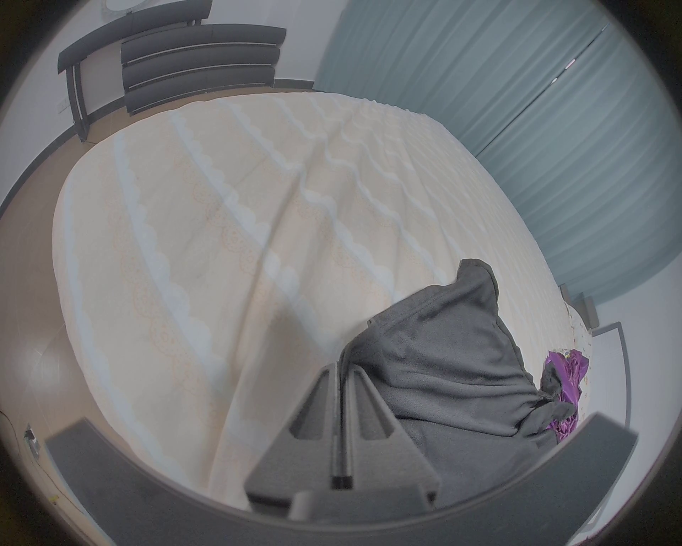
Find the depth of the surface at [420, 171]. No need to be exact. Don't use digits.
Three hundred one millimetres.
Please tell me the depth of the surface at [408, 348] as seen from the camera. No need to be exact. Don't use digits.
One hundred twenty-nine millimetres.
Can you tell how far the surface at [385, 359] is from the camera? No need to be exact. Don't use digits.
One hundred eighteen millimetres.
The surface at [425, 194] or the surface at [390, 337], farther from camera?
The surface at [425, 194].
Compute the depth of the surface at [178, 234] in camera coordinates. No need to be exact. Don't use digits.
One hundred six millimetres.
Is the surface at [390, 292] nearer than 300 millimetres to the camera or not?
Yes.
